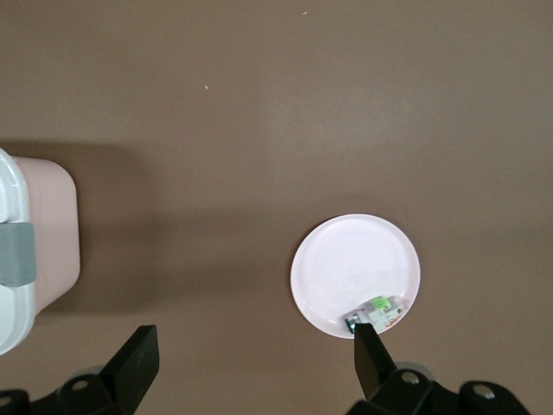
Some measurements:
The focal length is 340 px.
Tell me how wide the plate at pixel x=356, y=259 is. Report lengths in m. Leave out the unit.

0.186

